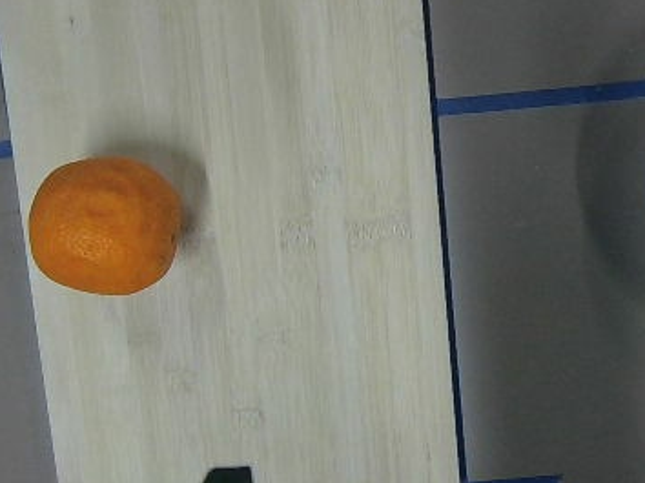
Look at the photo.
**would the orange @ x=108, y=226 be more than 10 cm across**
no

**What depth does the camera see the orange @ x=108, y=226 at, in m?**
~0.423 m

